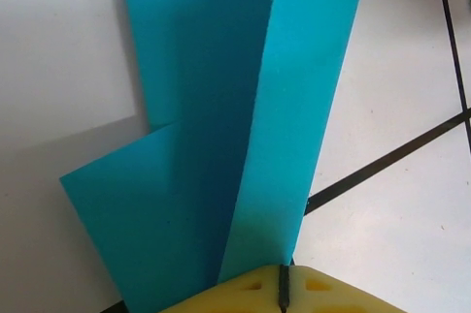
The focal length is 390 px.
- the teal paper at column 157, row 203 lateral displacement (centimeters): left 2.4
